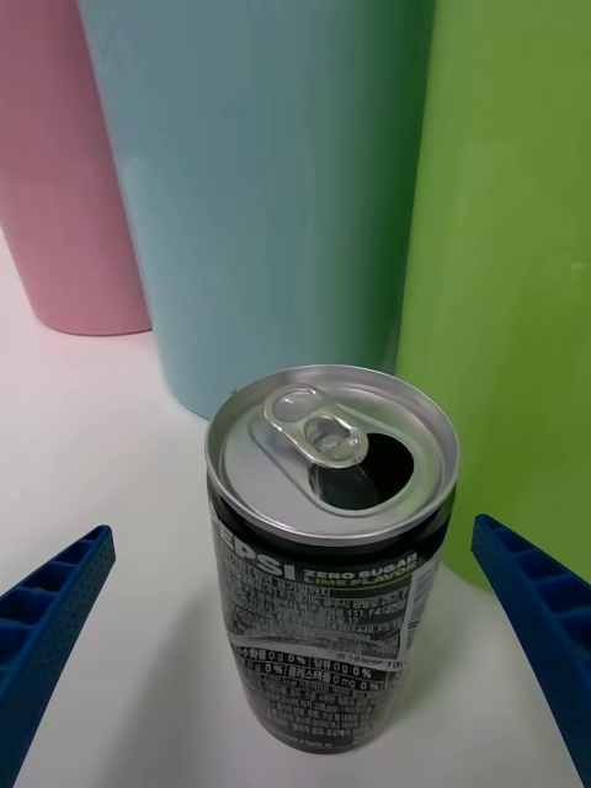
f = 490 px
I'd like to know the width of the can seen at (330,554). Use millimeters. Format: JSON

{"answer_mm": 47}

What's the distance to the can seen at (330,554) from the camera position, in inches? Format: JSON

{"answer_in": 3}

